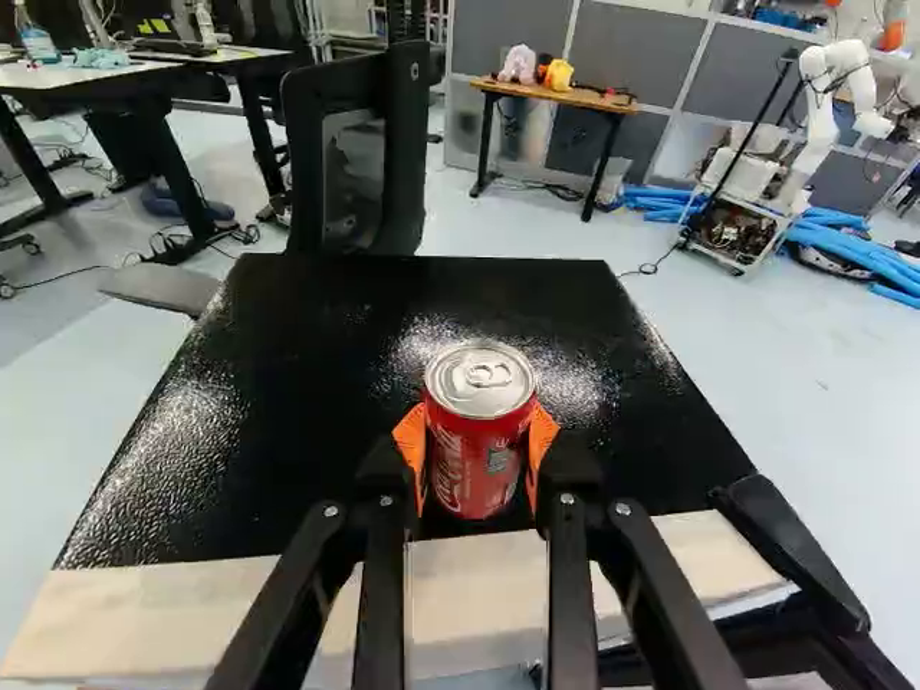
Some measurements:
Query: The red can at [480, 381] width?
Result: Around 4.5 cm, I'd say.
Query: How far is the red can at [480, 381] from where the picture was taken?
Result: About 16.8 cm from the camera.
